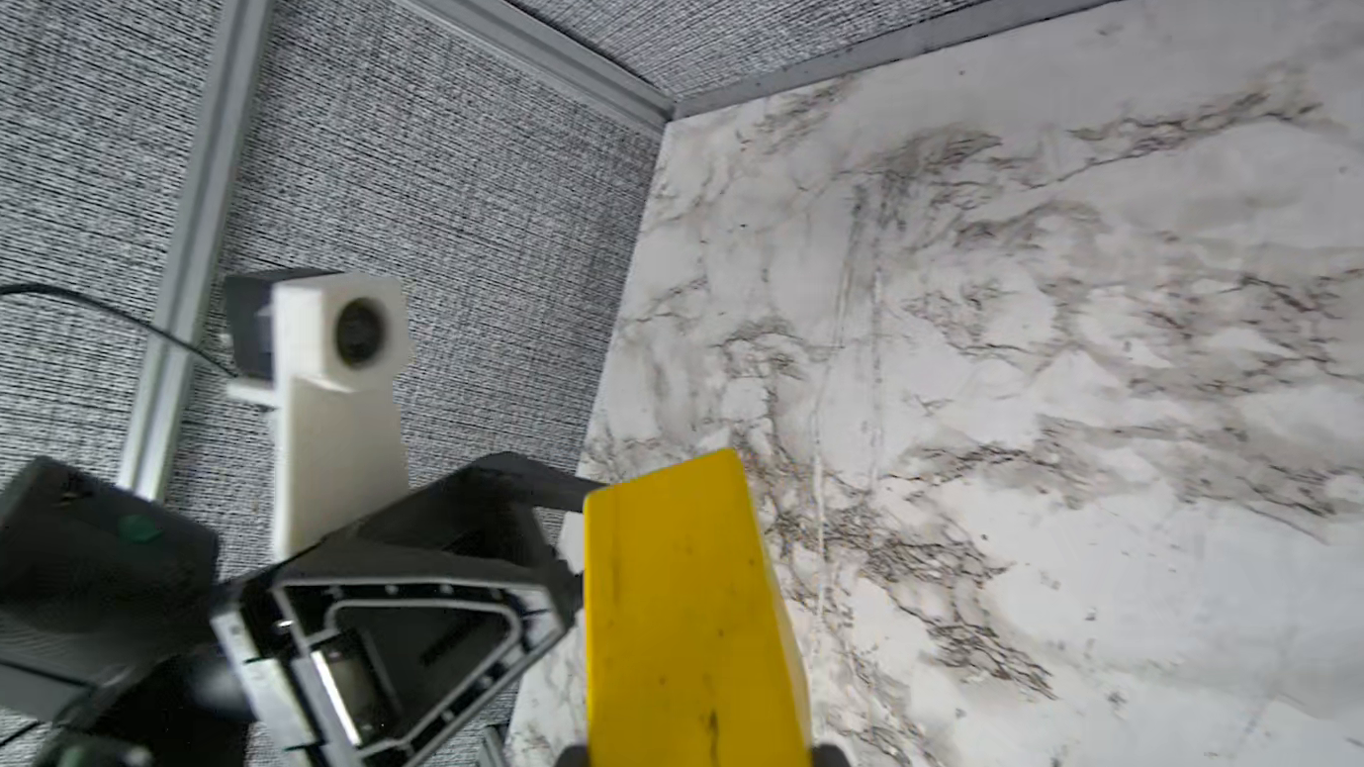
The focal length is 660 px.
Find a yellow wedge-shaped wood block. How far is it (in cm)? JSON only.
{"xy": [696, 677], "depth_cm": 9.1}
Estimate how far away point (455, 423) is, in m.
0.747
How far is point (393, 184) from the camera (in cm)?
67.0
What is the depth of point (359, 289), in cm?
20.6
